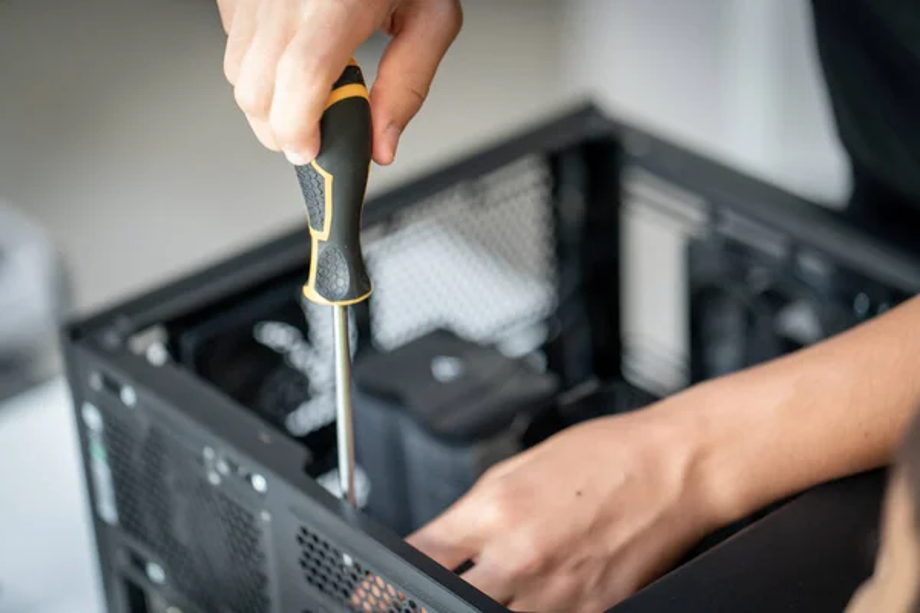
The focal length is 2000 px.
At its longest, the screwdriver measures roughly 18 cm.
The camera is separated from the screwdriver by 86 cm.
